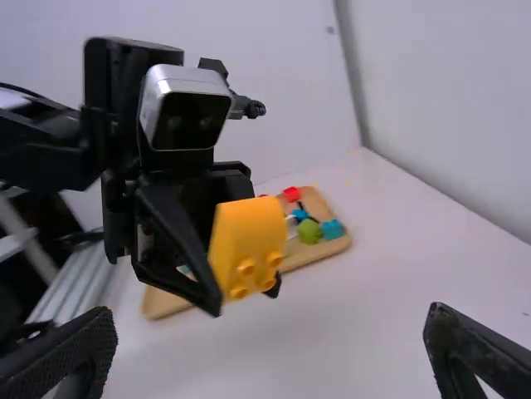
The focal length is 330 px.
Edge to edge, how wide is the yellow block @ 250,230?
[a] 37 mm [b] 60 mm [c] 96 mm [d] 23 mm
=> [a]
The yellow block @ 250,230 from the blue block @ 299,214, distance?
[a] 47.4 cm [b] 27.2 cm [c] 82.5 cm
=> [a]
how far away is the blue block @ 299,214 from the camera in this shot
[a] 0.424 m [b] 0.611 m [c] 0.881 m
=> [b]
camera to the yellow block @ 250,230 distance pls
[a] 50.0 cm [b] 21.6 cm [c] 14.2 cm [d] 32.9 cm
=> [c]
